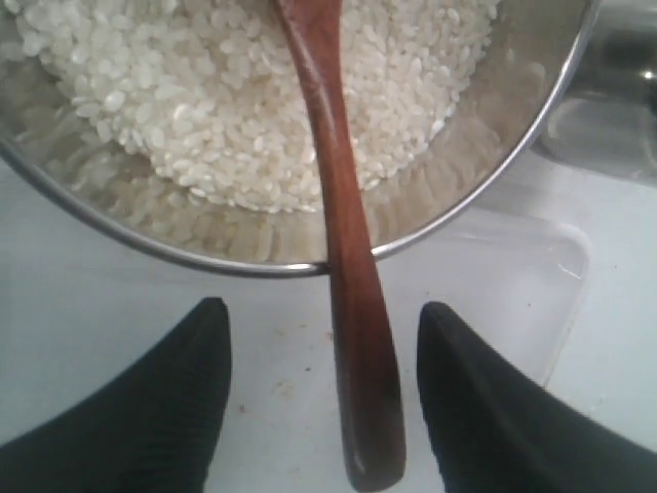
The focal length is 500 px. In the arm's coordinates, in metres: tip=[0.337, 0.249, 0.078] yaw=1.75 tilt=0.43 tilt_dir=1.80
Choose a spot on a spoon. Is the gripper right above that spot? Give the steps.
Spoon: pixel (343, 257)
Where the gripper would land: (325, 357)
Gap right in the picture ≈ 0.000 m
Gap up in the picture ≈ 0.028 m
Picture right, in the arm's axes = (cos(yaw), sin(yaw)) = (cos(1.75), sin(1.75)) = (-0.178, 0.984)
Picture up, in the arm's axes = (-sin(yaw), cos(yaw)) = (-0.984, -0.178)
Move = gap right * picture right + gap up * picture up = 0.000 * (-0.178, 0.984) + 0.028 * (-0.984, -0.178) = (-0.028, -0.005) m
Goal = tip + move = (0.337, 0.249) + (-0.028, -0.005) = (0.309, 0.244) m
Distance to move = sqrt((-0.028)^2 + (-0.005)^2) = 0.028 m
Lined up (within 0.02 m)? 0.028 >= 0.02, so no
